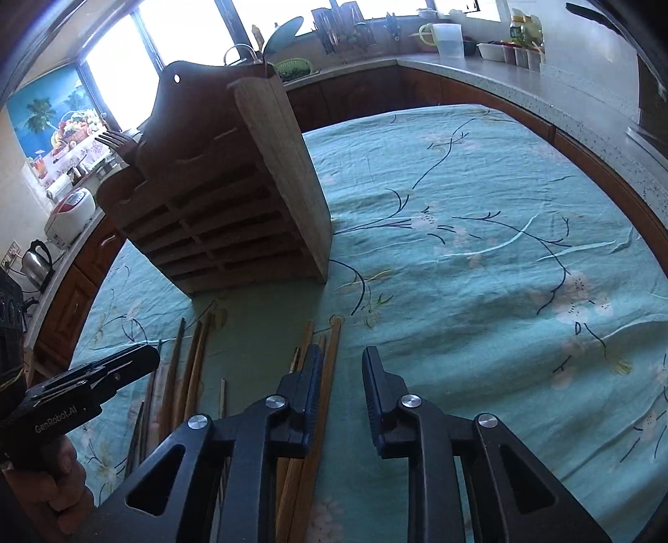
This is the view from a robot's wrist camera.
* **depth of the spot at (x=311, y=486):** 10.1 centimetres
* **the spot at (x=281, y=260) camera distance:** 16.8 centimetres
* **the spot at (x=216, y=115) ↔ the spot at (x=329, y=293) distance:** 13.0 centimetres
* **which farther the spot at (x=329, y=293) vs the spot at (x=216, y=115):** the spot at (x=329, y=293)
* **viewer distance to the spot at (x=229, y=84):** 8.2 centimetres
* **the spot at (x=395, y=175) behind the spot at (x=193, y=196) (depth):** 11.2 centimetres
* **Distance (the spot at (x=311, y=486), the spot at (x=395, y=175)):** 26.3 centimetres
